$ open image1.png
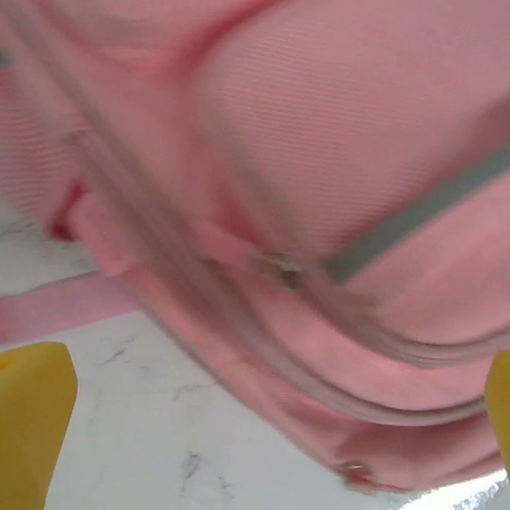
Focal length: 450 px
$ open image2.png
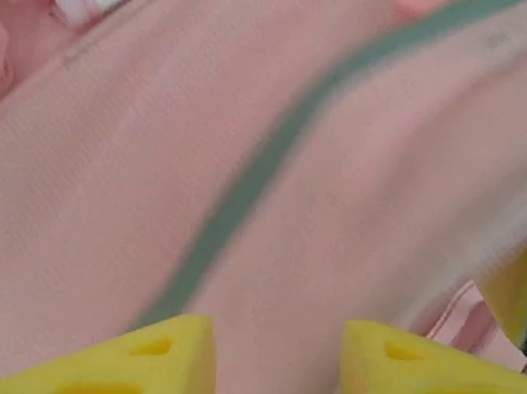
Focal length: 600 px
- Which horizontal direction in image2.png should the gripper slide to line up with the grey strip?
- left
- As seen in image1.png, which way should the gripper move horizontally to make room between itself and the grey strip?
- left
